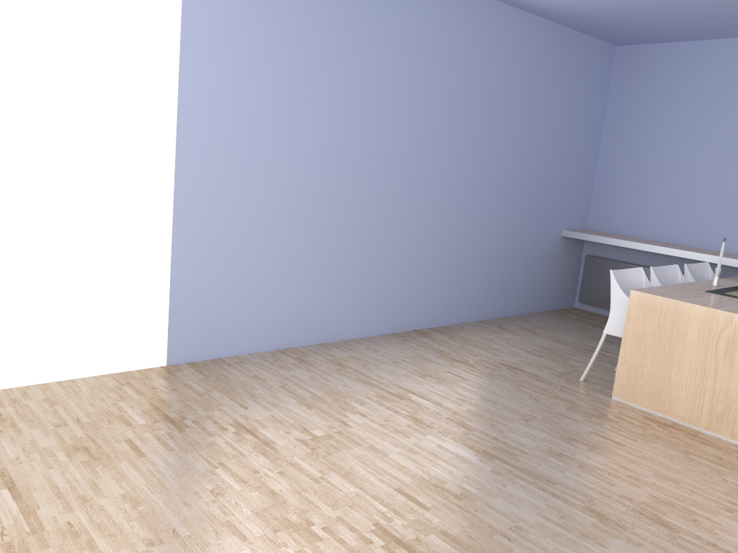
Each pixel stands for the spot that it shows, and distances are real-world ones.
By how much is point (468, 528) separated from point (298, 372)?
1784 mm

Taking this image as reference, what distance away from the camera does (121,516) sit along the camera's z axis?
2.32m

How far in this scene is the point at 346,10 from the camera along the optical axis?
4216 millimetres

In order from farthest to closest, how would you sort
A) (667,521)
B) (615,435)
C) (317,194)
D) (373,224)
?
(373,224) > (317,194) > (615,435) > (667,521)

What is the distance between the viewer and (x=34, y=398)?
128 inches

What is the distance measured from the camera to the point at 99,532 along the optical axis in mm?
2213

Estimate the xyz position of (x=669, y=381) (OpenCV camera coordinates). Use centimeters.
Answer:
(180, 63, 381)

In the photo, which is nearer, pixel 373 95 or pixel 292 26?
pixel 292 26

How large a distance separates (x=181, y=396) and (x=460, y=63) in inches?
129

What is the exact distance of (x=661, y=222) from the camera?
6.14 m

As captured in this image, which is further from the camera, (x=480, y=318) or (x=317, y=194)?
(x=480, y=318)

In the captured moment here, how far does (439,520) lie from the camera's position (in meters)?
2.50

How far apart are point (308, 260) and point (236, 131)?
103cm

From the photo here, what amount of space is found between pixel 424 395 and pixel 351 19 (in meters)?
2.50

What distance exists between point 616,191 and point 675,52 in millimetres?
1376

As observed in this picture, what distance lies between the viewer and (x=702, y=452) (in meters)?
3.40

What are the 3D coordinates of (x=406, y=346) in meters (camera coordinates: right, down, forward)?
(0.28, 0.53, 4.80)

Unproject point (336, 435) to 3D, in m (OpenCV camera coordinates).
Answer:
(-0.16, 0.79, 3.17)

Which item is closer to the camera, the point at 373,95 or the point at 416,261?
the point at 373,95

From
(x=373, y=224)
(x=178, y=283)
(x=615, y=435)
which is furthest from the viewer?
(x=373, y=224)

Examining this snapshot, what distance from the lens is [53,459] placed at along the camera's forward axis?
266 centimetres

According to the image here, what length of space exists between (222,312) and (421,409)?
1.41 m

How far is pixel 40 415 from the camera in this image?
3062 millimetres
